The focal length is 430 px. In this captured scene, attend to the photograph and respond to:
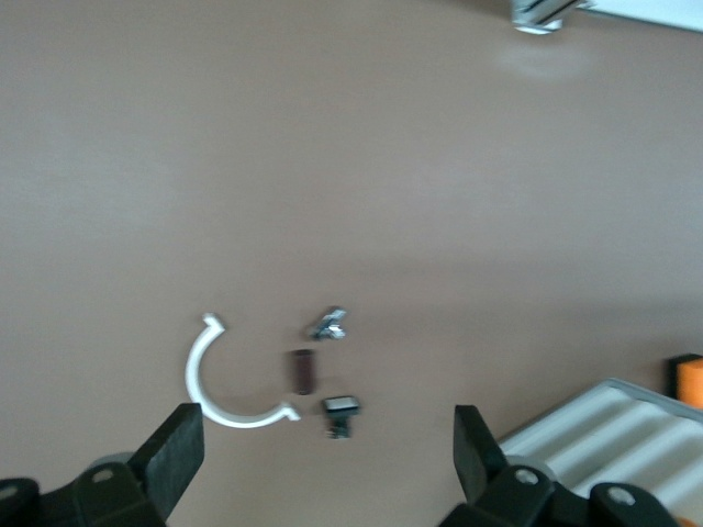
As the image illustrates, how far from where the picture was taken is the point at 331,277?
63.4 cm

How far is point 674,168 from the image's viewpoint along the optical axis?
788 millimetres

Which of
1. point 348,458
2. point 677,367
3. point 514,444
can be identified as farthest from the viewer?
point 677,367

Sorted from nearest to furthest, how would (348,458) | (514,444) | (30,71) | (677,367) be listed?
(30,71)
(348,458)
(514,444)
(677,367)

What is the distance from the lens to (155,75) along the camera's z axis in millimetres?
544

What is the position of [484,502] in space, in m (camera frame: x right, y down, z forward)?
(0.028, 0.051, 0.092)

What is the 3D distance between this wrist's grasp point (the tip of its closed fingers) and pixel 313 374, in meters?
0.472

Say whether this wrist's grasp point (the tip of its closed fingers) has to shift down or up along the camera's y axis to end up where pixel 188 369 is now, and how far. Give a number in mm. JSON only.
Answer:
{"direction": "down", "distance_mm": 76}

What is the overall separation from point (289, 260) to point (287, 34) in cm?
31.2

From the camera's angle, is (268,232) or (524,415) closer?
(268,232)

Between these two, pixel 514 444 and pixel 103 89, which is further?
pixel 514 444

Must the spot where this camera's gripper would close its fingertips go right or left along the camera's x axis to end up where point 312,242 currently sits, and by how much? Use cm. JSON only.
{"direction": "left", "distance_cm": 5.1}

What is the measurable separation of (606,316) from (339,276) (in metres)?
0.515

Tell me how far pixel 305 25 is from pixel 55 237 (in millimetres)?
434

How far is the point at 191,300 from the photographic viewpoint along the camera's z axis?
0.585 m

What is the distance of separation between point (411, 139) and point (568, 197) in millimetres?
305

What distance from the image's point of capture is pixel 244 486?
632mm

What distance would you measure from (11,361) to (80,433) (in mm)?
127

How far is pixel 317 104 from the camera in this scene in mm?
602

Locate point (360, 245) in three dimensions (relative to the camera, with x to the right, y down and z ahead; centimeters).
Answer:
(0.9, -3.4, 64.1)

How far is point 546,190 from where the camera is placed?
2.354 feet

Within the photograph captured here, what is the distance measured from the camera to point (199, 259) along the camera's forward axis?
0.582 m

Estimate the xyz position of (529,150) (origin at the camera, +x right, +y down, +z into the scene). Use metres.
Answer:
(0.289, -0.194, 0.701)

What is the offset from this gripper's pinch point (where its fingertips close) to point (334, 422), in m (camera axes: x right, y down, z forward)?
(-0.021, 0.171, 0.479)

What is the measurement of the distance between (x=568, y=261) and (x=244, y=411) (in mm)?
594

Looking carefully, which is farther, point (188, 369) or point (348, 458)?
point (348, 458)

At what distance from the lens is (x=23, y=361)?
54.0 centimetres
